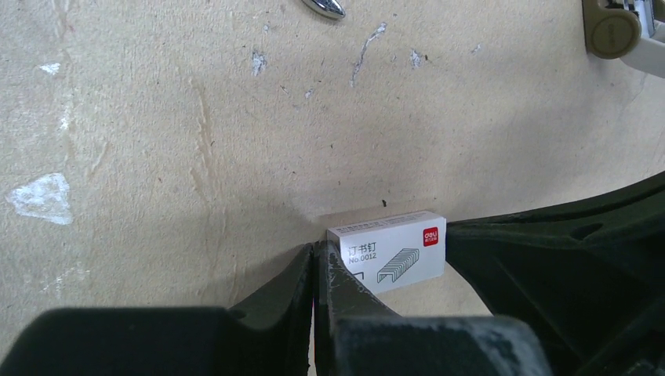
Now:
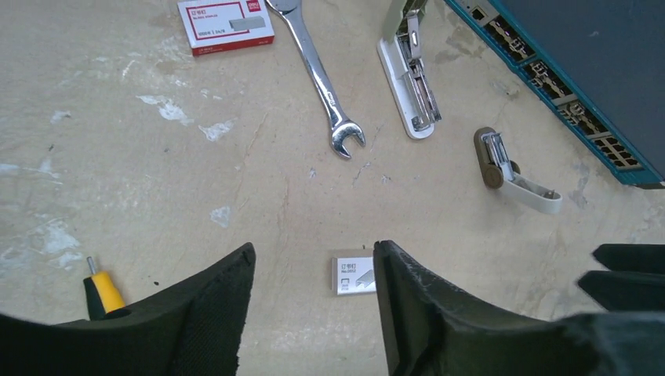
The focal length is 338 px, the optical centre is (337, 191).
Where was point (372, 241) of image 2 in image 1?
[400, 190]
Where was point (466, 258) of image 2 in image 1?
[547, 187]
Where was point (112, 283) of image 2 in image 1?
out of view
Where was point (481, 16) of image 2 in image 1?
out of view
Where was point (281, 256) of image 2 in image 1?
[220, 256]
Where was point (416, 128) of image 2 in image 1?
out of view
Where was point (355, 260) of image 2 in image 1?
[372, 236]
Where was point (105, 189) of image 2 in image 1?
out of view
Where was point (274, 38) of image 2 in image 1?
out of view
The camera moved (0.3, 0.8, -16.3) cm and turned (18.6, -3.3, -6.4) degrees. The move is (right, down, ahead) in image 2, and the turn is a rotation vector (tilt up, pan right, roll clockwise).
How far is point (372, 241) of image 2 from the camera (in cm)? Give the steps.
In image 1: (400, 190)
Lens distortion: small
Without the rotation = (400, 190) rotated by (-18.6, 3.3, 6.4) degrees = (418, 313)
Disparity in y = 313 - 241 = 72 px
Pixels from centre = 313 - 191 = 122 px
Depth = (focal length * move down - pixels from centre * move ahead) / disparity = (338 * 0.8 - 122 * (-16.3)) / 72 = (270.4 - (-1988.6)) / 72 = 2259 / 72 = 31.4 cm
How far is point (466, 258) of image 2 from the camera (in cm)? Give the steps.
In image 1: (547, 187)
Lens distortion: small
Without the rotation = (547, 187) rotated by (-18.6, 3.3, 6.4) degrees = (582, 330)
Disparity in x = 582 - 466 = 116 px
Pixels from centre = 582 - 337 = 245 px
Depth = (focal length * move right - pixels from centre * move ahead) / disparity = (338 * 0.3 - 245 * (-16.3)) / 116 = (101.4 - (-3993.5)) / 116 = 4094.9 / 116 = 35.3 cm
